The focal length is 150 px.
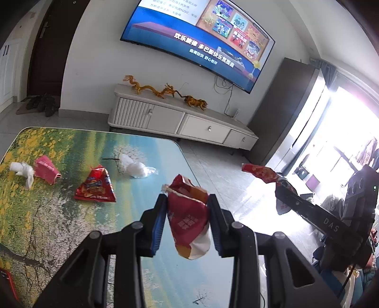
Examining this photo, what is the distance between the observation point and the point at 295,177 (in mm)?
2677

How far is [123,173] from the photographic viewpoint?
31.6cm

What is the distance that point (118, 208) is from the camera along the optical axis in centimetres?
24.4

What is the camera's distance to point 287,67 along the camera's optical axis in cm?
138.4

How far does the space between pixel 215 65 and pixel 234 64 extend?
23.6cm

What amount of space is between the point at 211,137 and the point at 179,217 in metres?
1.507

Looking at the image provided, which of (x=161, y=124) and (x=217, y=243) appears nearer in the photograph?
(x=217, y=243)

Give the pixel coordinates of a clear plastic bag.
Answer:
[136,168]

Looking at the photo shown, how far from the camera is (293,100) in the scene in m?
1.391

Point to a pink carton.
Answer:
(46, 169)

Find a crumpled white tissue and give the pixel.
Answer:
(22, 170)

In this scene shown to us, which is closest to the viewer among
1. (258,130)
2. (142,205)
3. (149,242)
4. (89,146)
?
(149,242)

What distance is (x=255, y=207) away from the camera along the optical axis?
1.223 m

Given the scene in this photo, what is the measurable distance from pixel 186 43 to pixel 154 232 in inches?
55.05

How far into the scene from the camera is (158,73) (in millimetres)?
1154

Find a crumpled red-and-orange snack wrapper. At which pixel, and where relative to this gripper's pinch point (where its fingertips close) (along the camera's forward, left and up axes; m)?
(189, 220), offset (-0.030, -0.002, -0.010)

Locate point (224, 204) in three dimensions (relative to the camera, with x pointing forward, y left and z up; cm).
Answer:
(108.4, -29.2, -35.2)

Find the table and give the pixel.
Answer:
(59,225)

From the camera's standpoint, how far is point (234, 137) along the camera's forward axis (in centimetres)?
167.5

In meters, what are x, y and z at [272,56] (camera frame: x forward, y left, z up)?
(1.346, -1.143, 1.405)

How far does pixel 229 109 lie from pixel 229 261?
1.806 m

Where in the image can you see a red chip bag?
(96, 186)

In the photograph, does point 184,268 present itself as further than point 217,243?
Yes
